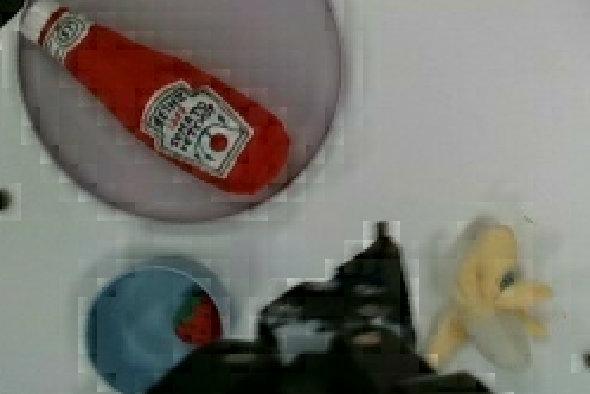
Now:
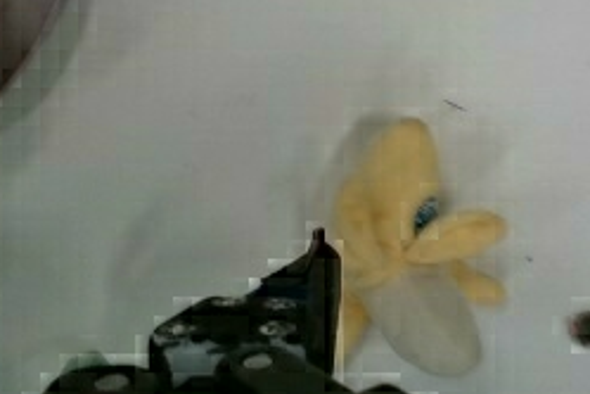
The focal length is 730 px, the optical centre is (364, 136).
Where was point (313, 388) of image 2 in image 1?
on the gripper
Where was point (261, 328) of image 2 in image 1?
on the gripper
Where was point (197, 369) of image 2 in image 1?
on the gripper
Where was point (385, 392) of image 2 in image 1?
on the gripper
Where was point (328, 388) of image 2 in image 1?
on the gripper
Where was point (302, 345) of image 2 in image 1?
on the gripper
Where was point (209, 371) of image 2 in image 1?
on the gripper
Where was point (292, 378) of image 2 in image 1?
on the gripper
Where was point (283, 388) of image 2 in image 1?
on the gripper
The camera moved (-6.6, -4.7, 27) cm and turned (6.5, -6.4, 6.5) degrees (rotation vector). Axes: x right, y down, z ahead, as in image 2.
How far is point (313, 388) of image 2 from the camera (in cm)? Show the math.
In image 1: it moves with the camera, so can't triangulate
Depth by eye: about 9.5 cm
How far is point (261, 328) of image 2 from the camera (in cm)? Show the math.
In image 1: it moves with the camera, so can't triangulate
Depth by eye: about 11.8 cm
